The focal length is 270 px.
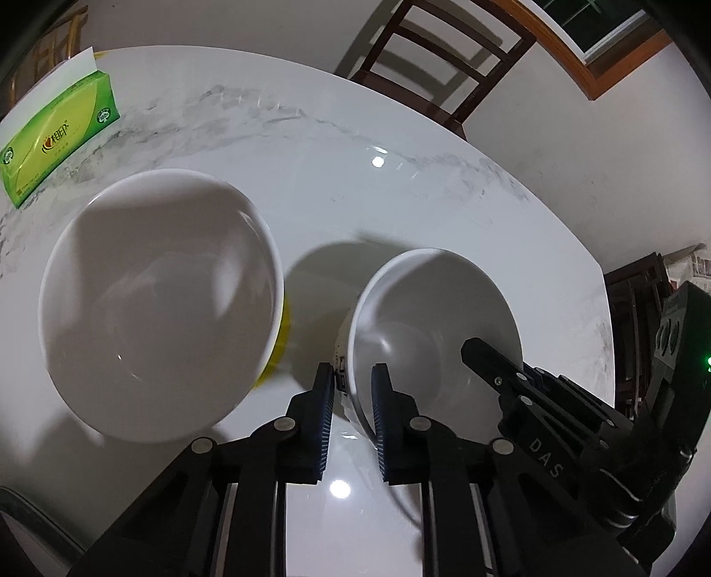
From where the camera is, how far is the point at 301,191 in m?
0.19

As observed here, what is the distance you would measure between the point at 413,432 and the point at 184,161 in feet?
0.73

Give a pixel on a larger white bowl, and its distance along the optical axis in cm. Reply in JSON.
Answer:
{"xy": [160, 306], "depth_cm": 12.6}

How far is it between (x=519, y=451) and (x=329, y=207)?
187 mm

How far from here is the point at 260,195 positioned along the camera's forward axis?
6.87 inches

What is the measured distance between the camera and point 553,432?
0.07 m

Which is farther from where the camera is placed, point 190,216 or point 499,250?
point 499,250

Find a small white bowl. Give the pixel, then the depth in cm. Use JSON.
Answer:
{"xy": [427, 320], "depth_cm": 17.2}

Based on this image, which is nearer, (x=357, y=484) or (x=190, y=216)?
(x=190, y=216)

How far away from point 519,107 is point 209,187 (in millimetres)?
1029

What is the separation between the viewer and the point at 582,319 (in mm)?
326

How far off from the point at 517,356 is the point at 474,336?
0.03m

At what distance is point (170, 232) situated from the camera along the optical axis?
0.12 meters

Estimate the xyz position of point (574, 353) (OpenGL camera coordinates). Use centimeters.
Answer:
(31.0, -7.3, -28.8)

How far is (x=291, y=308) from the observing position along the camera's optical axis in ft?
0.53

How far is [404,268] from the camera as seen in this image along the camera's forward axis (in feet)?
0.44

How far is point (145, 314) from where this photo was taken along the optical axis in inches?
4.80

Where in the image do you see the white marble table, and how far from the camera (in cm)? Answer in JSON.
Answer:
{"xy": [356, 200], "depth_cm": 20.5}

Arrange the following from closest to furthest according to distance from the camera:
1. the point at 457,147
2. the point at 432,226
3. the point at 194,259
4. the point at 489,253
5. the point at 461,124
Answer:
1. the point at 194,259
2. the point at 432,226
3. the point at 489,253
4. the point at 457,147
5. the point at 461,124

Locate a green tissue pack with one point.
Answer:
[58,142]

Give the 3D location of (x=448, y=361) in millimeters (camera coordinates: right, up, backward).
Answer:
(63, -40, -174)
